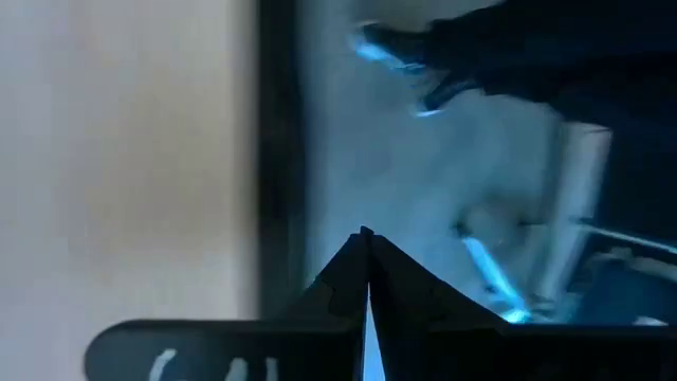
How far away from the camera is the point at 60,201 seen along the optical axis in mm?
103

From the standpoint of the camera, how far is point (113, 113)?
0.343 feet

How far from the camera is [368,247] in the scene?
0.312 feet

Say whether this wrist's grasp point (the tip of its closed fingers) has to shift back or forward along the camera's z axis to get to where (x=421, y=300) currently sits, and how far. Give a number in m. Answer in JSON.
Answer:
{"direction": "back", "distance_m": 0.044}

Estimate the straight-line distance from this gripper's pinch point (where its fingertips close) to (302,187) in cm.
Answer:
4.3

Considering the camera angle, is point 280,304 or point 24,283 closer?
point 24,283

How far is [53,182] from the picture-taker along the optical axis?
0.333 ft

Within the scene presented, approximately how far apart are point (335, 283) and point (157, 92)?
0.085 meters

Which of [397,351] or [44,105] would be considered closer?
[397,351]

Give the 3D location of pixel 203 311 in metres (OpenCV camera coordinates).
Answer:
(-0.051, 0.044, 0.126)

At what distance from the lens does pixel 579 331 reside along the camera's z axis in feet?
0.115

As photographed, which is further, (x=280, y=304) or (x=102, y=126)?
(x=280, y=304)

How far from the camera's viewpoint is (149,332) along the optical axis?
0.111 feet

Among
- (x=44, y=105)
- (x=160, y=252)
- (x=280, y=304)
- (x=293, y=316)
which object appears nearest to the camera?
(x=293, y=316)

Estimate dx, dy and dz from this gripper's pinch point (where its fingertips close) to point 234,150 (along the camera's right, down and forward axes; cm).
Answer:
(-4.8, -3.4, 1.2)

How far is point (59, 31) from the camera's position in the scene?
0.095m

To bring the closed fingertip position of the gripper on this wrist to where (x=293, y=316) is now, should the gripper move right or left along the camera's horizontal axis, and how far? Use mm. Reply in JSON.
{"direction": "left", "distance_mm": 18}

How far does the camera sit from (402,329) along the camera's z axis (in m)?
0.070

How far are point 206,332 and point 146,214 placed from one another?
9.5cm

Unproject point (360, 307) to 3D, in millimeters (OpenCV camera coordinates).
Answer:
(3, 21, 62)

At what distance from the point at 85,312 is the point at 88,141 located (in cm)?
5.6

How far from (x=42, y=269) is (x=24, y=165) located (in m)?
0.032

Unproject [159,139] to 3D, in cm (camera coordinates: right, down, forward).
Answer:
(-5.9, -1.8, 11.1)

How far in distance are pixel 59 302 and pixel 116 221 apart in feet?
0.100

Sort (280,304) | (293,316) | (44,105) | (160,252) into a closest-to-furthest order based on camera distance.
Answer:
(293,316) → (44,105) → (160,252) → (280,304)

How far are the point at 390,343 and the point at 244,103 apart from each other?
9.0cm

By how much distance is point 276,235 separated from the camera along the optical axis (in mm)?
135
